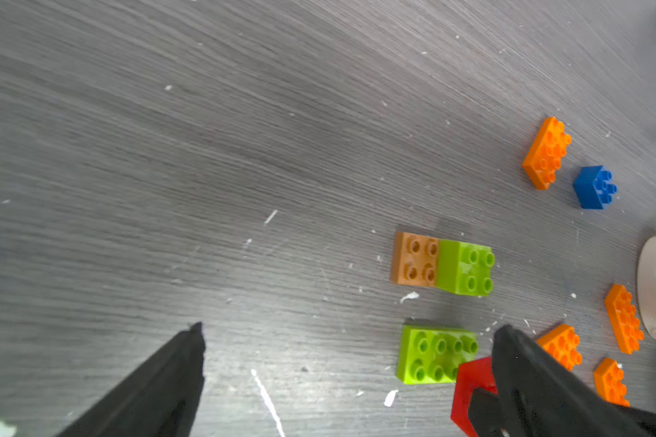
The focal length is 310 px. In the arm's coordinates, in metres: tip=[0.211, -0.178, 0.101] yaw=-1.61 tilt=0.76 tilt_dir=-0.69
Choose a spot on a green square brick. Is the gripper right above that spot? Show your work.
Green square brick: pixel (436, 350)
Going straight down, the gripper lands at: (260, 288)
Error right in the picture ≈ 0.116 m
Error up in the picture ≈ -0.049 m
Picture right, in the arm's axes = (cos(yaw), sin(yaw)) = (cos(-1.61), sin(-1.61)) = (-0.039, -0.999)
Picture up, in the arm's axes = (-sin(yaw), cos(yaw)) = (0.999, -0.039)
Move = error right * picture right + error up * picture up = 0.116 * (-0.039, -0.999) + (-0.049) * (0.999, -0.039) = (-0.053, -0.114) m
Goal = tip + move = (0.211, -0.178) + (-0.053, -0.114) = (0.158, -0.292) m
Distance to move = sqrt((-0.053)^2 + (-0.114)^2) = 0.126 m
Lined up (within 0.02 m)? 0.126 >= 0.02, so no
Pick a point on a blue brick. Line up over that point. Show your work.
Blue brick: pixel (595, 189)
Going straight down, the gripper lands at: (260, 288)
Error right in the picture ≈ 0.333 m
Error up in the picture ≈ 0.058 m
Picture right, in the arm's axes = (cos(yaw), sin(yaw)) = (cos(-1.61), sin(-1.61)) = (-0.039, -0.999)
Picture up, in the arm's axes = (-sin(yaw), cos(yaw)) = (0.999, -0.039)
Move = error right * picture right + error up * picture up = 0.333 * (-0.039, -0.999) + 0.058 * (0.999, -0.039) = (0.045, -0.335) m
Goal = tip + move = (0.211, -0.178) + (0.045, -0.335) = (0.256, -0.513) m
Distance to move = sqrt(0.045^2 + (-0.335)^2) = 0.338 m
Lined up to begin with (within 0.02 m)? 0.338 >= 0.02, so no
